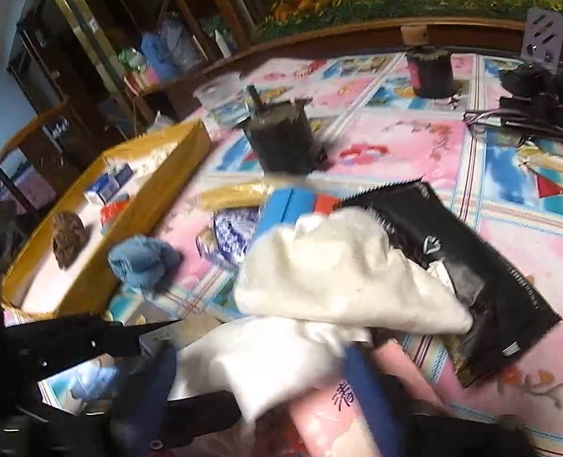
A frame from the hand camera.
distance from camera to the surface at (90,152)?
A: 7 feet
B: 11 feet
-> B
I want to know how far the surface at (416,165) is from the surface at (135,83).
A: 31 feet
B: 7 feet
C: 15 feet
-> B
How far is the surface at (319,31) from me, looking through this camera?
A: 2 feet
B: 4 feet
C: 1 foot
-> B
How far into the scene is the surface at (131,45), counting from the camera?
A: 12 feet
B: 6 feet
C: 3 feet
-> B
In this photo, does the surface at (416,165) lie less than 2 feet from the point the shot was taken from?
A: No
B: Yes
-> B
